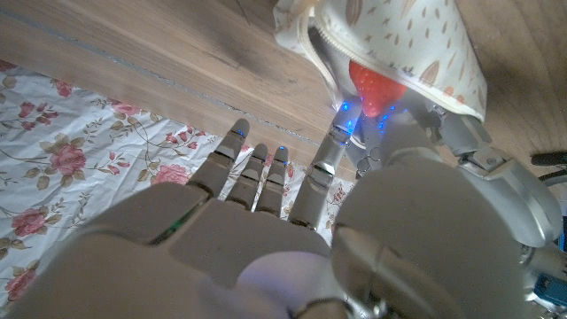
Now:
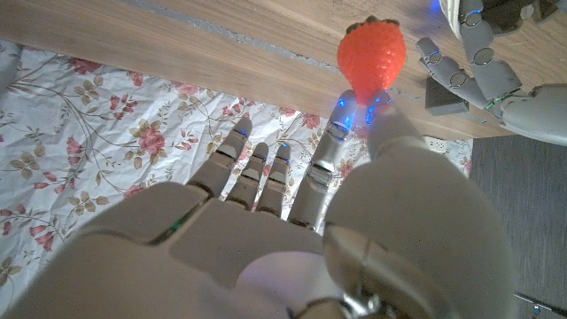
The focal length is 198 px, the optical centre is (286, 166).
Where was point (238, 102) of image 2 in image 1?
[186, 130]
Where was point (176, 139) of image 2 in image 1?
[102, 161]
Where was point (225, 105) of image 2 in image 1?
[170, 131]
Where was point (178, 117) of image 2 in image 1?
[109, 137]
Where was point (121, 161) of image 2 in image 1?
[20, 179]
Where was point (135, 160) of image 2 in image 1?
[39, 180]
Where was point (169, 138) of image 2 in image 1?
[92, 159]
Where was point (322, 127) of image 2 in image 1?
hidden
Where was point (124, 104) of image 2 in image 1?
[40, 113]
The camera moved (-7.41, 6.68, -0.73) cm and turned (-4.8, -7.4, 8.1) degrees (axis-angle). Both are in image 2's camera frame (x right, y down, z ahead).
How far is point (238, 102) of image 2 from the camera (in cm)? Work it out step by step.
In image 1: (186, 130)
Lens distortion: small
With the camera's turn undone = (186, 130) rotated by (4.8, 7.4, -8.1) degrees = (210, 127)
Parallax in x = 210 - 238 = -28 px
Pixels from centre = 210 - 286 = -76 px
Depth = (focal length * move right - pixels from centre * move ahead) / parallax = (198 * (-7.41) - (-76) * (-0.73)) / (-28) = (-1467.18 - 55.48) / (-28) = -1522.66 / (-28) = 54.4 cm
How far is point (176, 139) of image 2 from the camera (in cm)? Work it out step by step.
In image 1: (102, 161)
Lens distortion: small
With the camera's turn undone = (102, 161) rotated by (4.8, 7.4, -8.1) degrees = (145, 167)
Parallax in x = 145 - 176 = -31 px
Pixels from centre = 145 - 286 = -141 px
Depth = (focal length * move right - pixels from centre * move ahead) / parallax = (198 * (-7.41) - (-141) * (-0.73)) / (-31) = (-1467.18 - 102.93) / (-31) = -1570.11 / (-31) = 50.6 cm
